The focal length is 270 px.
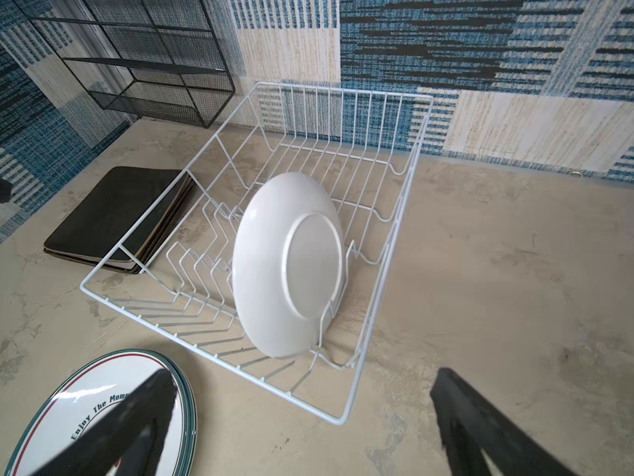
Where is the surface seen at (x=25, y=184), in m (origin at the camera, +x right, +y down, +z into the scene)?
(-0.681, -0.117, 0.588)

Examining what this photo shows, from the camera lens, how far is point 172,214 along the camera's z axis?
481 millimetres

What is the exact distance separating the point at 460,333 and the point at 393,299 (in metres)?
0.088

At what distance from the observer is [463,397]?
0.081 m

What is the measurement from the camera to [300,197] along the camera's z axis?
0.284m

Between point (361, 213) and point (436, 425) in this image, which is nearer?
point (436, 425)

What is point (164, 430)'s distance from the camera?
87mm

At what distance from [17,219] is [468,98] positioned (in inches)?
38.62

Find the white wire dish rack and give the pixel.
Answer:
[339,421]

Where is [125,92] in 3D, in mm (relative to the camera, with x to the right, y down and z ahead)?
(-510, -361, 682)

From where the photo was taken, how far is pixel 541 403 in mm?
303

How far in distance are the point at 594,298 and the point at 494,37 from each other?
357mm

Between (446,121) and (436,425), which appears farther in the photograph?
(446,121)

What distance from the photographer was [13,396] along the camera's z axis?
0.356 metres

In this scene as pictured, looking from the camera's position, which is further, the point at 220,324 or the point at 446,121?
the point at 446,121

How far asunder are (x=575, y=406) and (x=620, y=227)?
26.8cm

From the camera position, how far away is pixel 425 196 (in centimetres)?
47.4

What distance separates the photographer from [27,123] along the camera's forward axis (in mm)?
569
